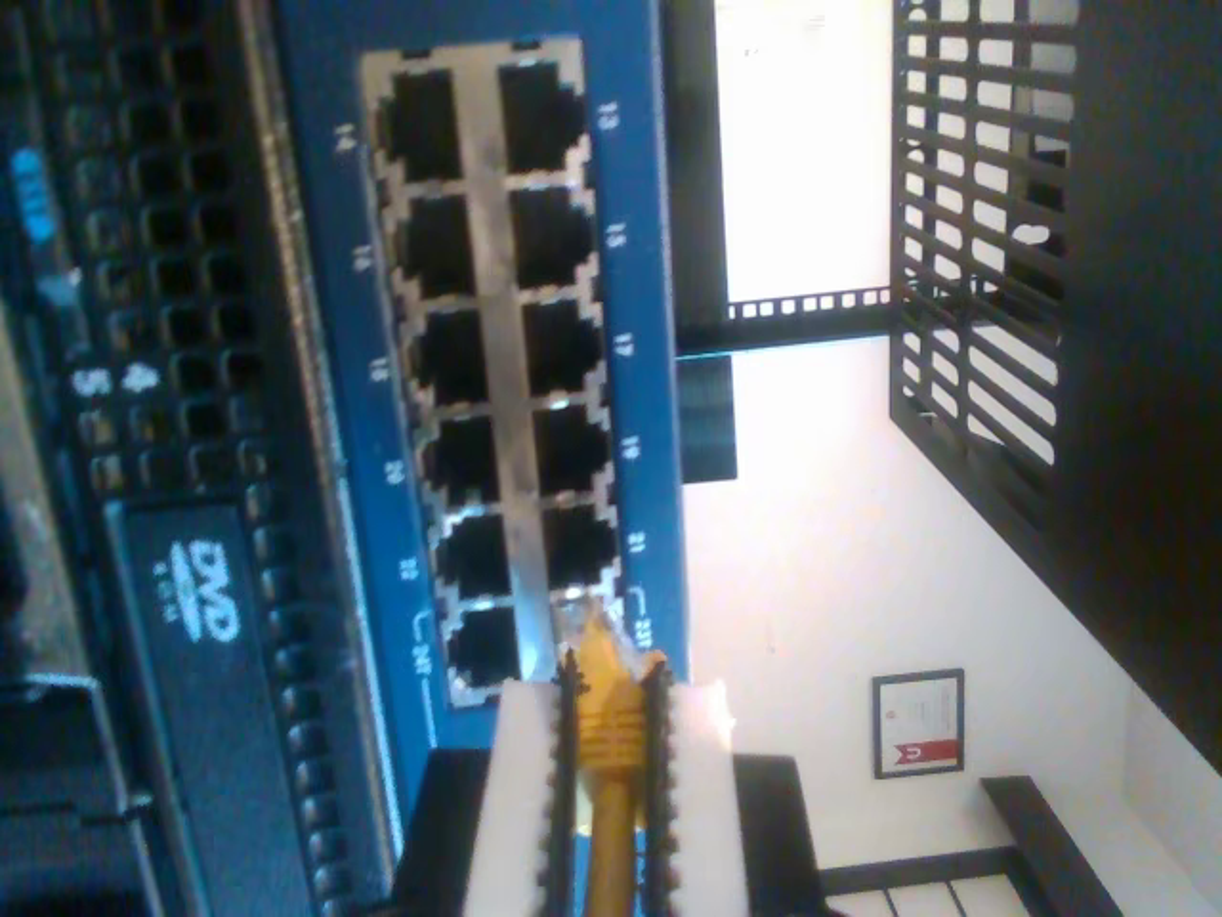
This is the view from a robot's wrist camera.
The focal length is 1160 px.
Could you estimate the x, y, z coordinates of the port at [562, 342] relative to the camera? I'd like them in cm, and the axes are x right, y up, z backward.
[-0.8, 1.4, -15.1]
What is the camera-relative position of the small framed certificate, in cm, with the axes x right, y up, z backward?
[95.5, -82.6, -379.4]
